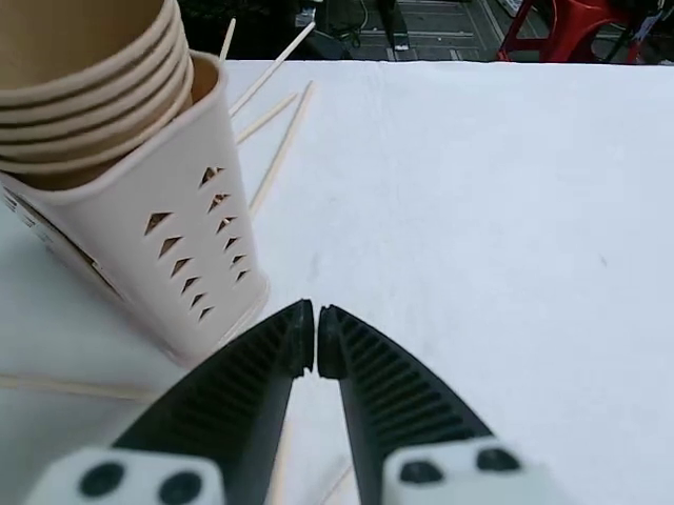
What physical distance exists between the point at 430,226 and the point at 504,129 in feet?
0.426

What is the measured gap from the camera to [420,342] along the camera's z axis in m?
0.282

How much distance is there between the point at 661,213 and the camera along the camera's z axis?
1.152 feet

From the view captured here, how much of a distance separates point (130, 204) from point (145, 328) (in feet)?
0.501

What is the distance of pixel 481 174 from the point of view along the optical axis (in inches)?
14.43

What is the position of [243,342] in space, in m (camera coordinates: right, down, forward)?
(-0.021, 0.024, 0.118)

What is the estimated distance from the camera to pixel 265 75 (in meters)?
0.425

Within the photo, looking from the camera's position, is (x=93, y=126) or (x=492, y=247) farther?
(x=492, y=247)

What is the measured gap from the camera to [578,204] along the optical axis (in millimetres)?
353

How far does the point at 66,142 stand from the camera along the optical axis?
127 mm

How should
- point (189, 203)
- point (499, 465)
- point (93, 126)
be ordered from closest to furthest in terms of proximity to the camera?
1. point (499, 465)
2. point (93, 126)
3. point (189, 203)

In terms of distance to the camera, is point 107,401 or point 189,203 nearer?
point 189,203

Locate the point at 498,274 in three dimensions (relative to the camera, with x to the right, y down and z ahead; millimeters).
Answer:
(109, 19, 312)

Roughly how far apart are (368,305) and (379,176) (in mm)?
112

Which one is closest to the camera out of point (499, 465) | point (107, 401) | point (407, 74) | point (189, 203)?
point (499, 465)

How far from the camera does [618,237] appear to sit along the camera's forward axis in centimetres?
33.6

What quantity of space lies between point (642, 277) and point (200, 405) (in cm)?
32.1

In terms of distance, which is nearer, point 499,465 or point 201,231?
point 499,465

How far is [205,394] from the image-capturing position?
98 millimetres

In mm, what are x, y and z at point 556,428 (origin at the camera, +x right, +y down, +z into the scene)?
(121, 98, 257)

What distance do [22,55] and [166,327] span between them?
12.8 centimetres

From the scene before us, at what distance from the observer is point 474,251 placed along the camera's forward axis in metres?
0.322

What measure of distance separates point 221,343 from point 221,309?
0.104 ft
